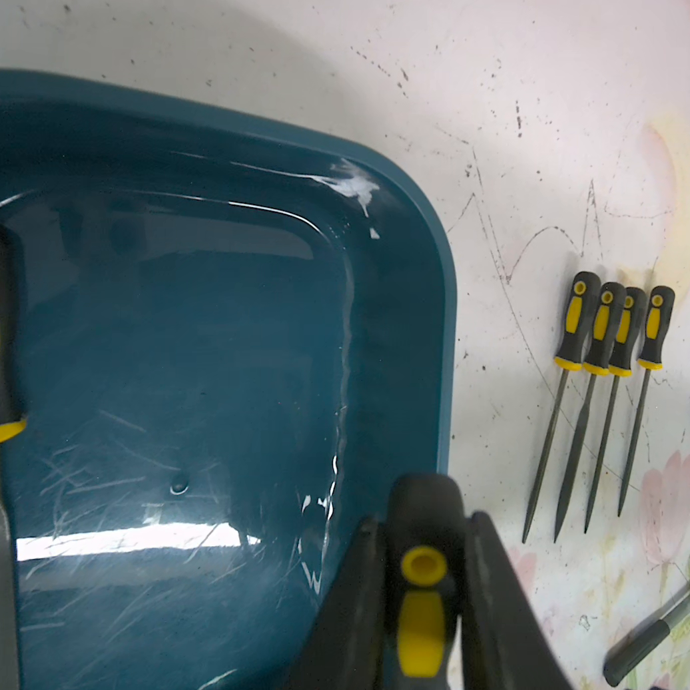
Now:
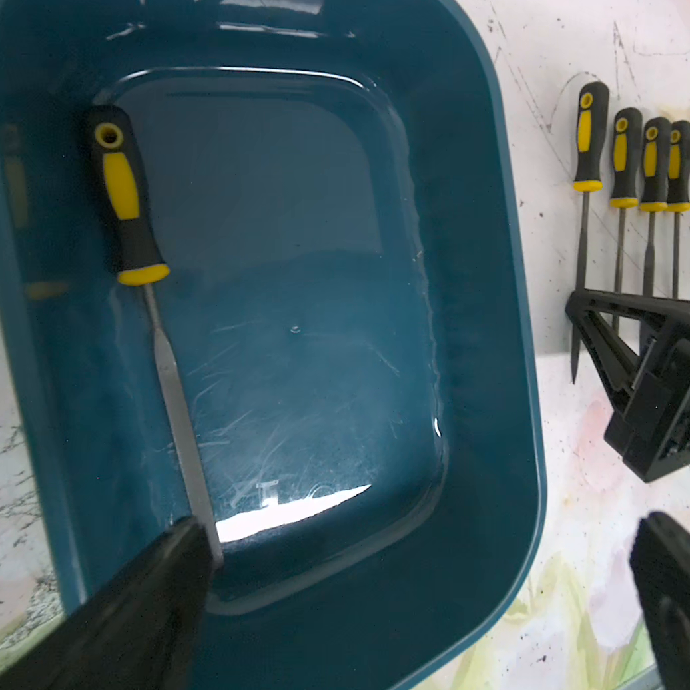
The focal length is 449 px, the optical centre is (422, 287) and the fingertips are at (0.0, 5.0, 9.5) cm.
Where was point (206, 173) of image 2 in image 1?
[107, 305]
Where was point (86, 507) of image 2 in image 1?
out of view
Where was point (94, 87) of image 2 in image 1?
out of view
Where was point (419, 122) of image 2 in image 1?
[373, 276]
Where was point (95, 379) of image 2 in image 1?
out of view
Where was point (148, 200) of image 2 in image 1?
[16, 340]
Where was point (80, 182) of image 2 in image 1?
out of view
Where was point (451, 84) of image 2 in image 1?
[406, 281]
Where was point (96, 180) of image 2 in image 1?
out of view
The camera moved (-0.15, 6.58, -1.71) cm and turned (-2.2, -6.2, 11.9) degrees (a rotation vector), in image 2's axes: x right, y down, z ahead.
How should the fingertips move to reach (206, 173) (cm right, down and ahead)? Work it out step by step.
In image 1: (107, 305)
Lens distortion: small
Corrected for the turn = (107, 305) rotated by (2.2, 6.2, -11.9) degrees = (183, 343)
Disparity in y = 343 - 173 = 170 px
Pixels from centre = 343 - 287 = 56 px
Depth = (focal length * move down - pixels from centre * move ahead) / disparity = (449 * 6.58 - 56 * (-1.71)) / 170 = (2954.42 - (-95.76)) / 170 = 3050.18 / 170 = 17.9 cm
Right of the camera ≈ -8.6 cm
Down from the camera ≈ -4.2 cm
Offset = (right, down, depth) - fingertips = (-8.6, -4.2, 17.9) - (0.0, 5.0, 9.5) = (-8.6, -9.2, 8.4) cm
Between the fingers? no
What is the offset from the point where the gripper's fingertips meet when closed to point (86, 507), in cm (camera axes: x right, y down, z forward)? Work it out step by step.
In image 1: out of view, so can't triangulate
Depth by eye ≈ 12.6 cm
Right of the camera ≈ -9.4 cm
Down from the camera ≈ 5.8 cm
Offset = (right, down, depth) - fingertips = (-9.4, 5.8, 12.6) - (0.0, 5.0, 9.5) = (-9.4, 0.8, 3.1) cm
Between the fingers? no
